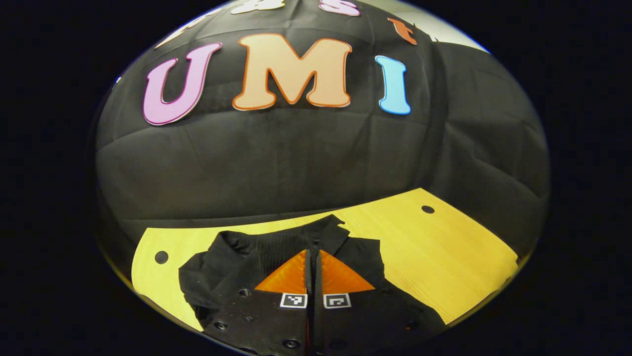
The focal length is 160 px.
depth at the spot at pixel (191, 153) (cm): 33.3
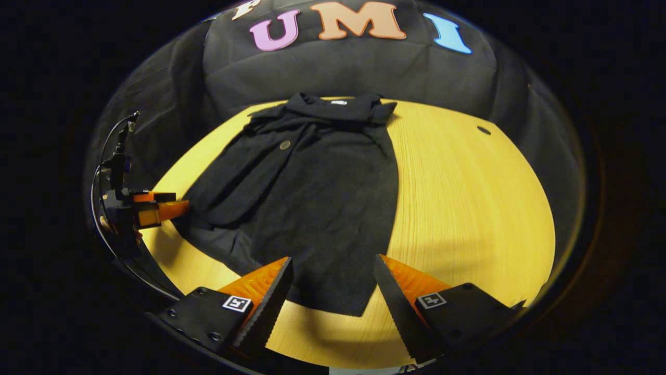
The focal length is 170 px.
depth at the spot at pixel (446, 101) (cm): 46.5
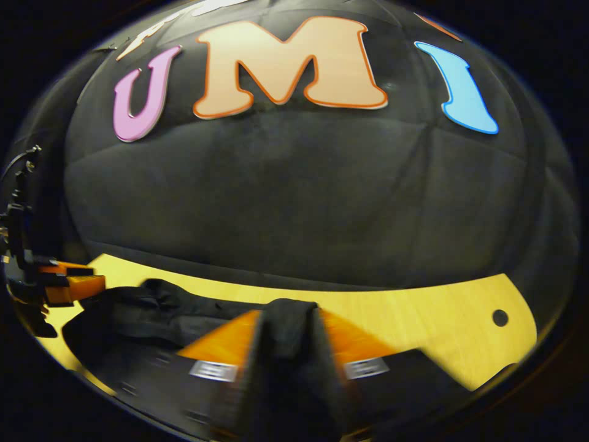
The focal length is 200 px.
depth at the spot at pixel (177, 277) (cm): 34.7
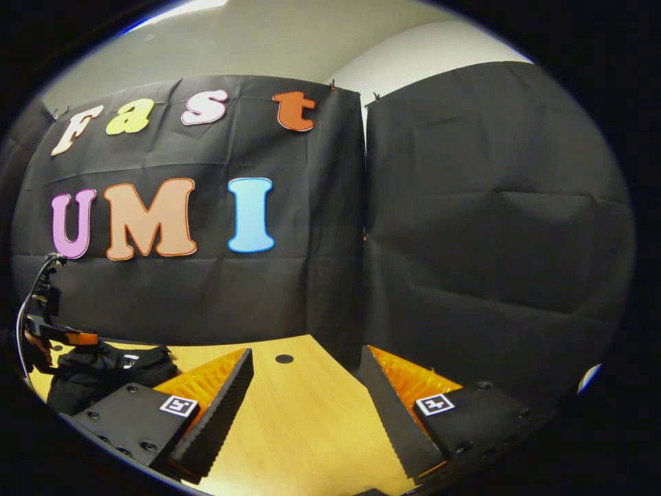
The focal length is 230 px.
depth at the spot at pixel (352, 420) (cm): 34.1
